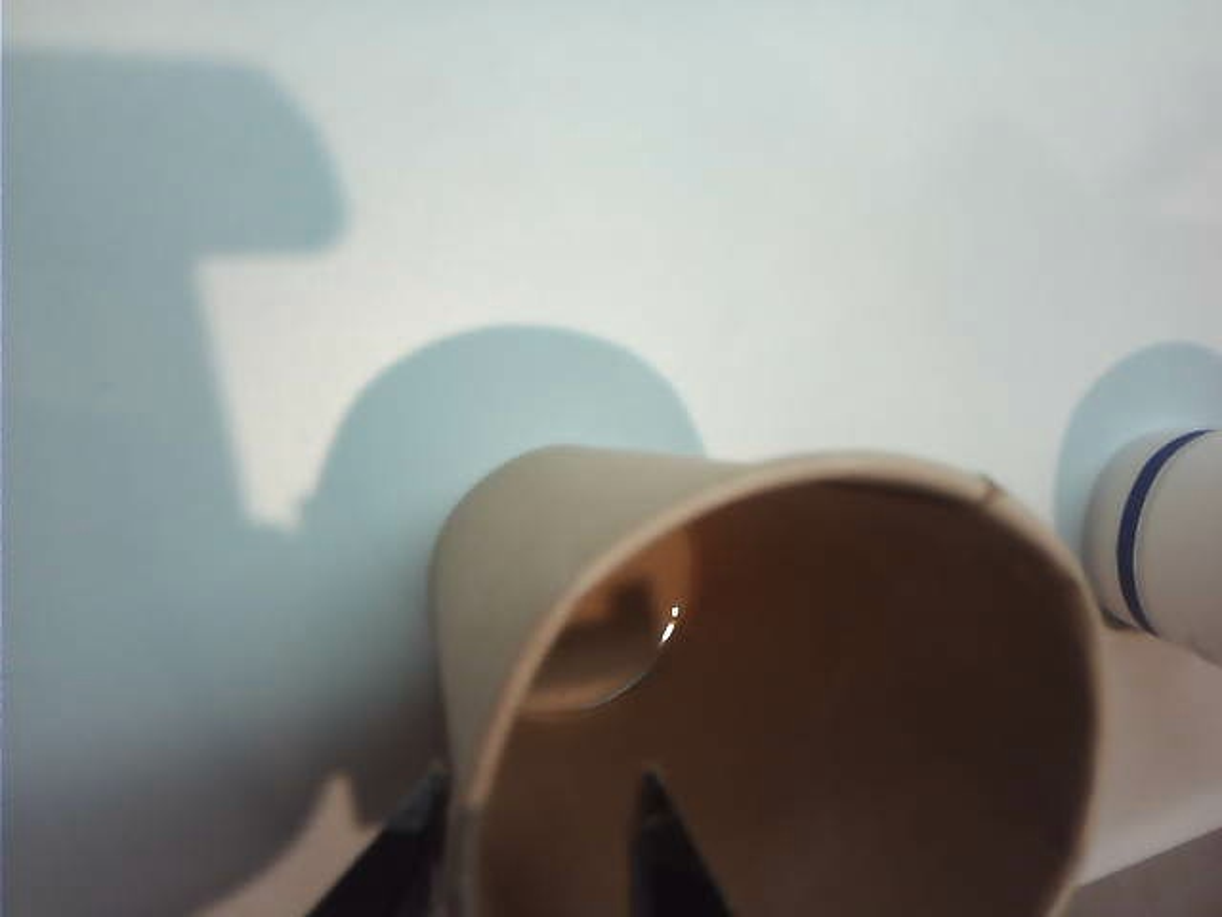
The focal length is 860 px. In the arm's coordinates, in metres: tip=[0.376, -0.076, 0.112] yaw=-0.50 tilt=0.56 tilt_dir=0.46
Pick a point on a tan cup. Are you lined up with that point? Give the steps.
Tan cup: pixel (842, 644)
Going straight down, the gripper lands at: (442, 632)
Gap right in the picture ≈ 0.060 m
Gap up in the picture ≈ 0.005 m
Picture right, in the arm's axes = (cos(yaw), sin(yaw)) = (cos(-0.50), sin(-0.50)) = (0.878, -0.479)
Picture up, in the arm's axes = (-sin(yaw), cos(yaw)) = (0.479, 0.878)
Move = gap right × picture right + gap up × picture up = 0.060 × (0.878, -0.479) + 0.005 × (0.479, 0.878) = (0.055, -0.024) m
Goal = tip + move = (0.376, -0.076) + (0.055, -0.024) = (0.431, -0.100) m
Distance to move = √(0.055² + (-0.024)²) = 0.060 m
Lined up (within 0.02 m)? 0.060 ≥ 0.02, so no
